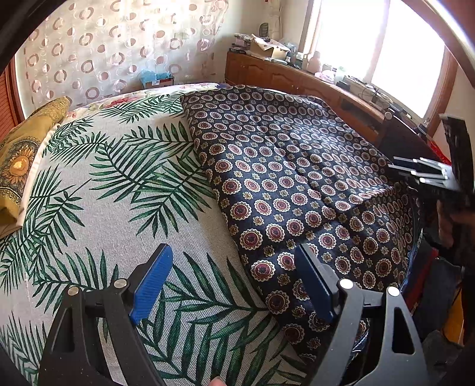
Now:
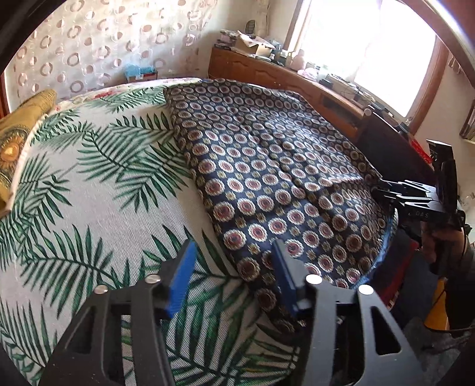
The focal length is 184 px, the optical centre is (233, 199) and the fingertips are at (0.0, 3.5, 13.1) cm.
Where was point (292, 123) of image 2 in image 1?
[317, 131]
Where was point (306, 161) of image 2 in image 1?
[335, 176]
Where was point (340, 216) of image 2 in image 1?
[371, 238]
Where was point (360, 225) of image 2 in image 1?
[390, 247]
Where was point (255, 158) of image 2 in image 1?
[282, 174]
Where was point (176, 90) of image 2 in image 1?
[194, 98]
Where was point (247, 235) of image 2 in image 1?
[276, 265]
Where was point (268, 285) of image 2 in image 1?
[297, 319]
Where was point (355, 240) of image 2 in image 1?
[385, 264]
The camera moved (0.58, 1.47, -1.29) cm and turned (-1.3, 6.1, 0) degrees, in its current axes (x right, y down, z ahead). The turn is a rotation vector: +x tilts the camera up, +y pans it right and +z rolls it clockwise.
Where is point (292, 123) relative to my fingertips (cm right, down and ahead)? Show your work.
In image 1: (317, 131)
Lens distortion: too large to triangulate
Depth by eye ≈ 26.1 cm
Right of the camera ≈ 9.3 cm
Down from the camera ≈ -12.0 cm
From the fingertips = (right, down, depth) - fingertips = (9.3, -12.0, 26.1) - (0.0, 3.5, 13.1) = (9.3, -15.5, 13.0) cm
Between the fingers? no
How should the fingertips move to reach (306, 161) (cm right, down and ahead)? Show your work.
In image 1: (335, 176)
Lens distortion: noticeable, but triangulation still works here
With the camera's turn undone = (335, 176) rotated by (1.3, -6.1, 0) degrees = (311, 173)
Parallax in y = 173 - 161 = 12 px
Pixels from centre = 173 - 199 = -26 px
Depth = (focal length · move down - pixels from centre · move ahead) / parallax = (184 · 1.47 - (-26) · (-1.29)) / 12 = (270.48 - 33.54) / 12 = 236.94 / 12 = 19.7 cm
Right of the camera ≈ 8.5 cm
Down from the camera ≈ -4.4 cm
From the fingertips = (right, down, depth) - fingertips = (8.5, -4.4, 19.7) - (0.0, 3.5, 13.1) = (8.5, -7.9, 6.6) cm
Between the fingers? no
